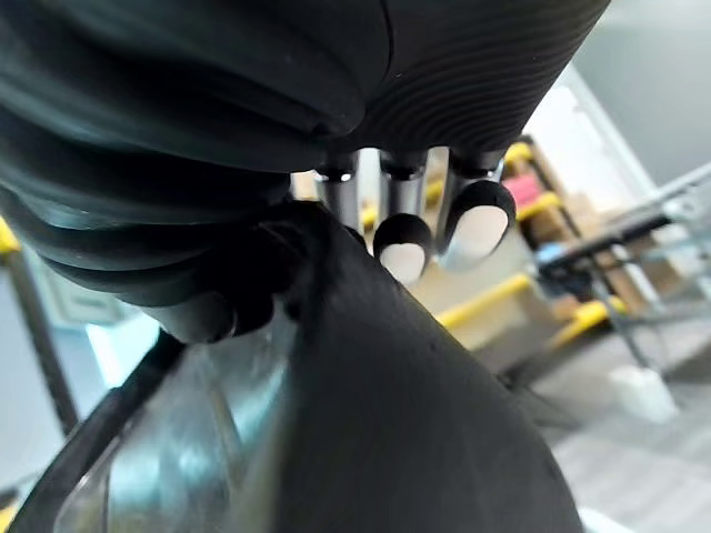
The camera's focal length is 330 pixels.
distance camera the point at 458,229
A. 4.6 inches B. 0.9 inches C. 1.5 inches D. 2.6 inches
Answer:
A
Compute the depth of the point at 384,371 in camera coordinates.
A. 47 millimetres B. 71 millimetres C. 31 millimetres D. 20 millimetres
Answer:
B
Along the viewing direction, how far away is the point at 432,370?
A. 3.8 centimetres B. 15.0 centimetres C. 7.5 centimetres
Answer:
C
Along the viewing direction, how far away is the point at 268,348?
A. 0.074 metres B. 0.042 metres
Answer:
A
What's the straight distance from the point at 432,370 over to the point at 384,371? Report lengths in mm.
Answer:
12 millimetres
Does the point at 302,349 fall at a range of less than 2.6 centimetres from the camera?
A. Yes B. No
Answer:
B
